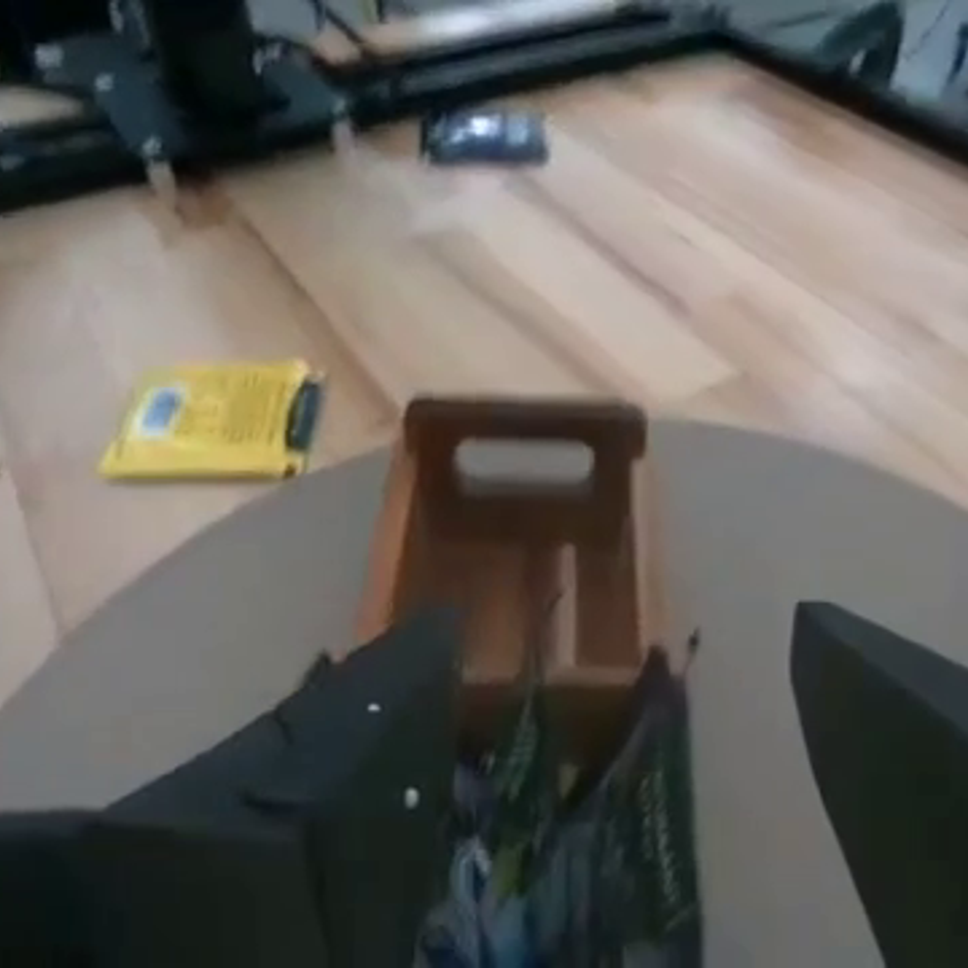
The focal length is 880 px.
According to the wrist camera, the dark sachets located at x=563, y=805 sits relative to the claw's center line at 8.3 centimetres down.
For the fingertips to be even with the dark sachets located at x=563, y=805, the arm must advance 6.7 centimetres.
To be in line with the dark sachets located at x=563, y=805, the fingertips should slide 0.8 centimetres left.
